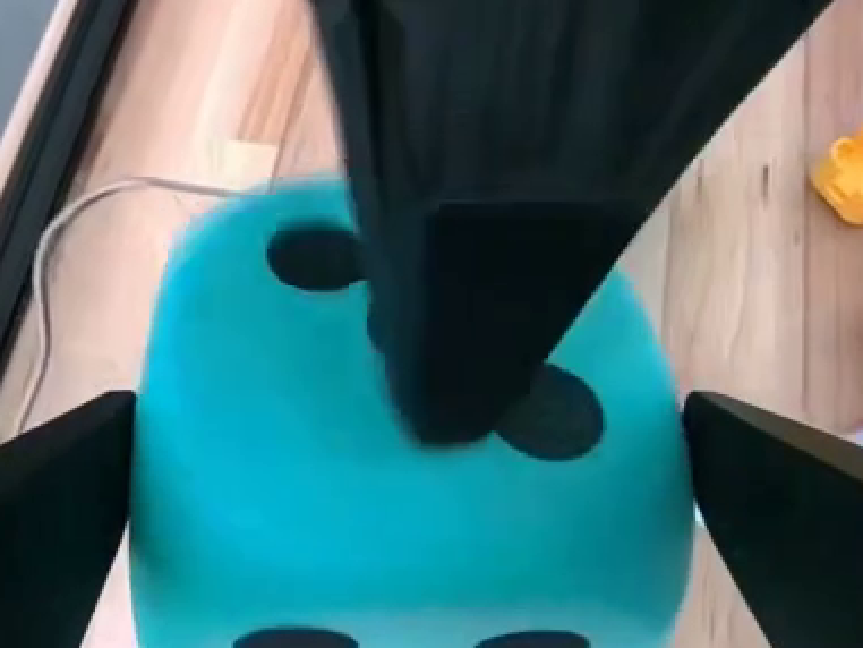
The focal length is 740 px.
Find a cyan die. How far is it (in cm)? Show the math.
Location: (372, 567)
Opposite edges: (137, 441), (680, 441)
Span in pixels = 680 - 137 = 543 px
Real span: about 7.5 cm
Distance from the camera = focal length * real span / span in pixels = 740 * 7.5 / 543 = 10.2 cm
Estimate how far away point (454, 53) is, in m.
0.061
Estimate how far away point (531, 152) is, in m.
0.065
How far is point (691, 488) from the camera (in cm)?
10.3
